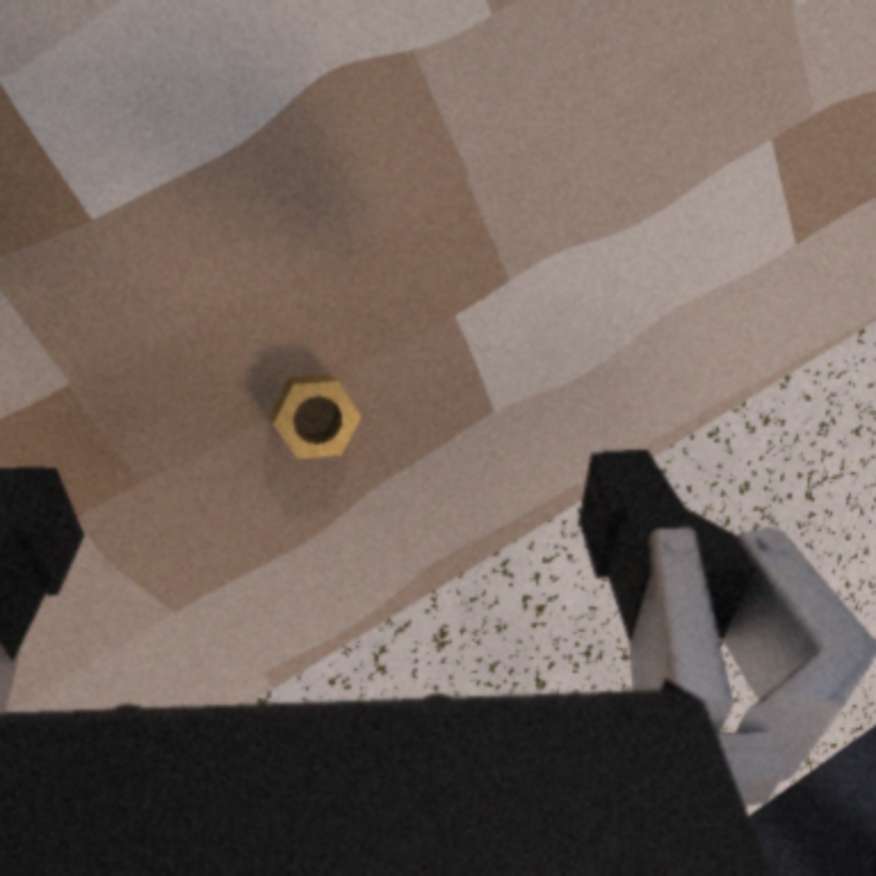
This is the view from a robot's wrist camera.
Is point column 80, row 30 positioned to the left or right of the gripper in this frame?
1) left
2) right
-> 1
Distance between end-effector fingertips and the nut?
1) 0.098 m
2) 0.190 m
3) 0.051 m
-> 3
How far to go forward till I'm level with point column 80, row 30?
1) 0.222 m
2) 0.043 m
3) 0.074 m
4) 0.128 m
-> 3
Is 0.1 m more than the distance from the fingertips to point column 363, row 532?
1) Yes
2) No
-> 1
